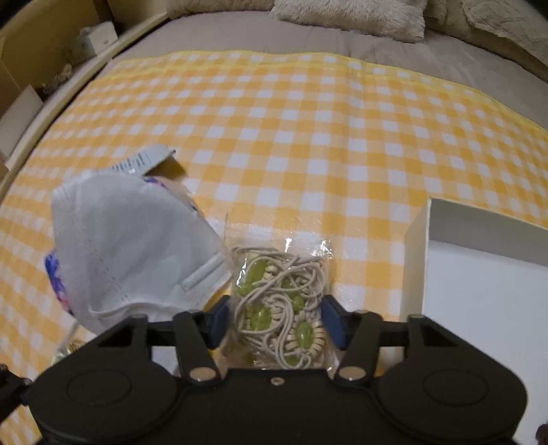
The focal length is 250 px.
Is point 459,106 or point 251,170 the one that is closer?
point 251,170

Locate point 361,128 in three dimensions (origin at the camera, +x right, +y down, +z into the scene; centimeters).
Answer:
(8.9, -12.0, 25.2)

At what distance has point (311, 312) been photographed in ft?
0.424

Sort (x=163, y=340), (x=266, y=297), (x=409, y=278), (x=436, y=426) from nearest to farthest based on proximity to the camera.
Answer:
(x=436, y=426), (x=163, y=340), (x=266, y=297), (x=409, y=278)

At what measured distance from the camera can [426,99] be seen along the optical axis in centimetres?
27.1

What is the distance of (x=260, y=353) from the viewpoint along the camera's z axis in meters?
0.120

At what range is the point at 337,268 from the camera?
187mm

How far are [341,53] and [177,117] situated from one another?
0.941 feet

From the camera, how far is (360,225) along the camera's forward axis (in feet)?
0.662

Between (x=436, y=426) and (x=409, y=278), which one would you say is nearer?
(x=436, y=426)

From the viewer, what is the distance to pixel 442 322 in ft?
0.509

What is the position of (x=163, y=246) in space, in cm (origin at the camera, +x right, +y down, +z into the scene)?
(-7.4, 0.6, 15.2)

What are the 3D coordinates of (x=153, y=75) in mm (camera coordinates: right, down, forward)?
(-215, -276, 332)

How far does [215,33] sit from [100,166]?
0.407m

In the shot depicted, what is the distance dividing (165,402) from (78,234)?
12.3 centimetres

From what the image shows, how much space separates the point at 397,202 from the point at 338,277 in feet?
0.293

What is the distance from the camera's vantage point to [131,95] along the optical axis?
31.1 cm

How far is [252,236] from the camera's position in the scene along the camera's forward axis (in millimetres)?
205

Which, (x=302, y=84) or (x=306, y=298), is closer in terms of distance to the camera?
(x=306, y=298)

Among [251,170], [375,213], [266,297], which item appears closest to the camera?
[266,297]

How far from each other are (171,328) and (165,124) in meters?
0.278

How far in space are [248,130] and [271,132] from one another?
2.6 cm

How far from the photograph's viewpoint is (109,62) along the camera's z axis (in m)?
0.392
